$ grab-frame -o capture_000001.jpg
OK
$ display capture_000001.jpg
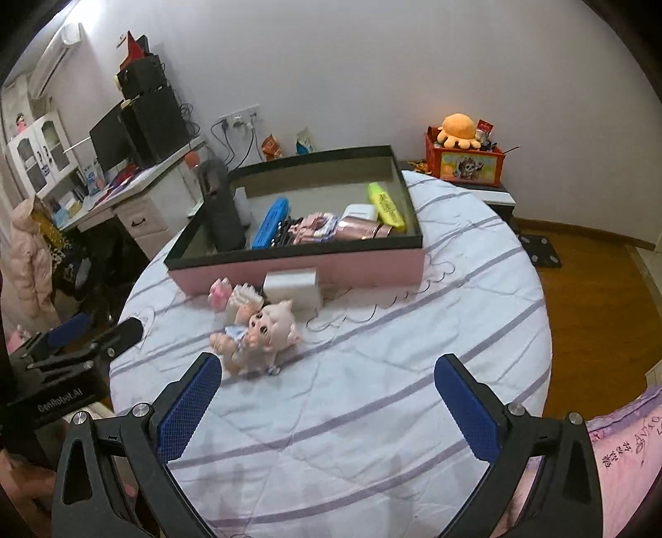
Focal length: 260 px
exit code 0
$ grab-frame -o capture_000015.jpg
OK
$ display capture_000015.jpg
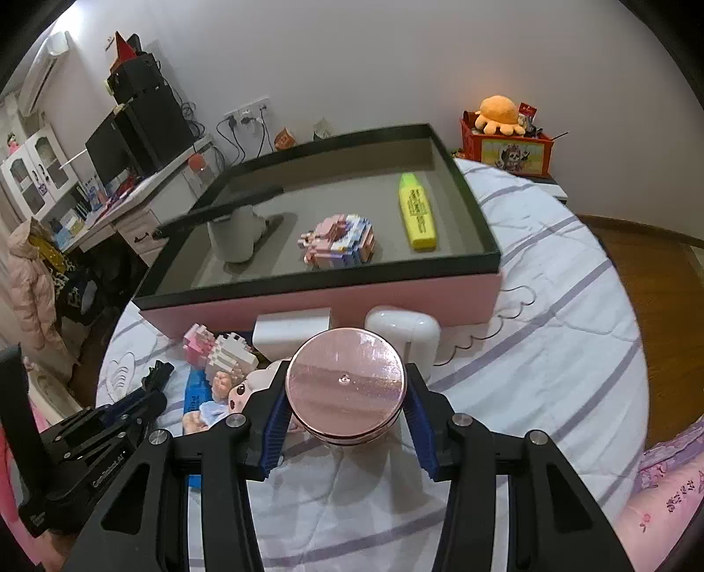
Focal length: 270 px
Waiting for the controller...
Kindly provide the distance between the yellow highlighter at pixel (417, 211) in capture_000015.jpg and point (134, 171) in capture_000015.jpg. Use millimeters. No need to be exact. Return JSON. {"result_mm": 1627}
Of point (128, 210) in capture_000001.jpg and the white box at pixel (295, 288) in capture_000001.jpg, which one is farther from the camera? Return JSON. {"result": "point (128, 210) in capture_000001.jpg"}
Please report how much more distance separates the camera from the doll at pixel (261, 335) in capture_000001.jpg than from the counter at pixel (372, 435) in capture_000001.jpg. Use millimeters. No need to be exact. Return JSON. {"result_mm": 43}
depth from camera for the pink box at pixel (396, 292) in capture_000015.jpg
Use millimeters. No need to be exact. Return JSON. {"result_mm": 146}
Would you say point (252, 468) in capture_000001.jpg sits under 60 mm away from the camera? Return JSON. {"result": false}
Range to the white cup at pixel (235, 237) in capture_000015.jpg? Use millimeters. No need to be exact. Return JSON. {"result_mm": 232}
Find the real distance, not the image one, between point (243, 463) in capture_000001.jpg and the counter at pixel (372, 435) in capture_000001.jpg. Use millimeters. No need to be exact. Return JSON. {"result_mm": 103}
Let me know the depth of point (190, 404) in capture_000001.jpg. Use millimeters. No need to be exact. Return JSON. {"result_mm": 77}
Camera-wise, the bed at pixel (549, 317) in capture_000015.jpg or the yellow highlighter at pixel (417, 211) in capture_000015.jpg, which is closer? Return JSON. {"result": "bed"}
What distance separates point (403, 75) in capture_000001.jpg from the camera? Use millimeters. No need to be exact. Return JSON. {"result_mm": 794}
